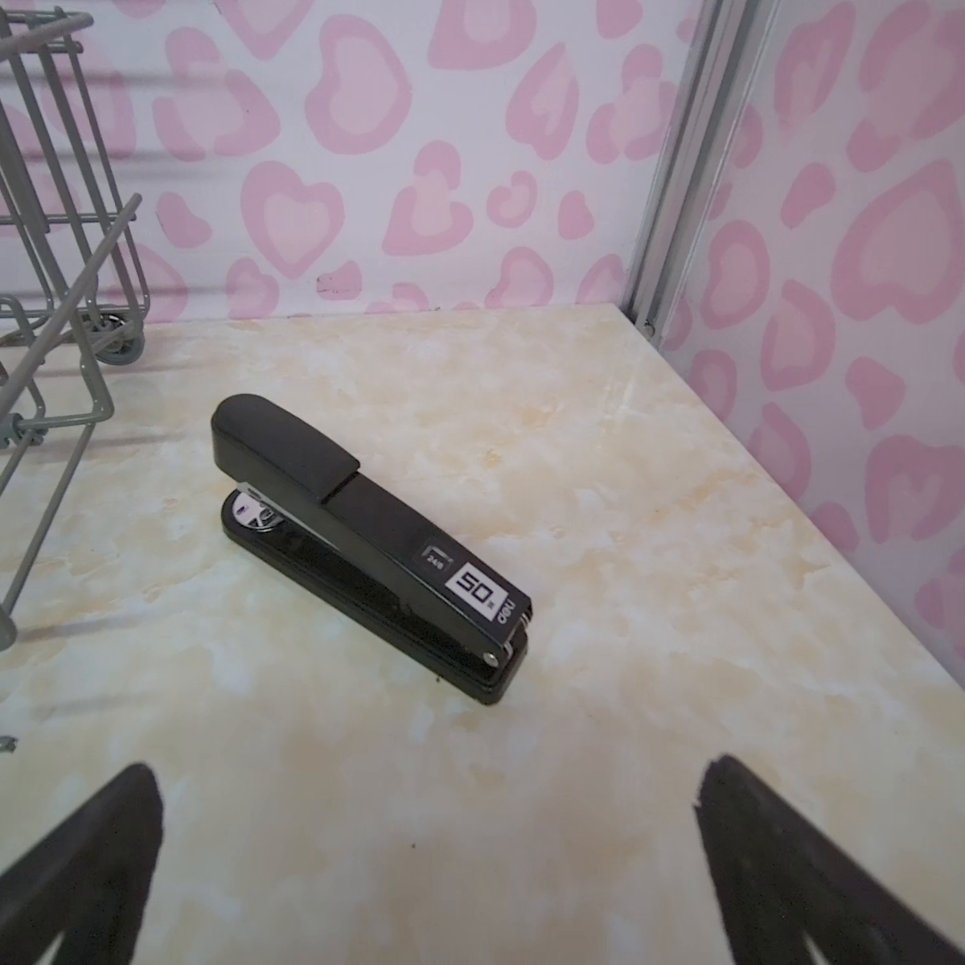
<question>How far in front of the tool tip does the stapler at [304, 511] sit along the gripper's pointing direction, ignoring sideways offset?
A: 22.1 cm
B: 12.3 cm</question>
<answer>B: 12.3 cm</answer>
<question>need to line the fingers up with the stapler at [304, 511], which way, left or right?
A: right
B: left</question>
<answer>B: left</answer>
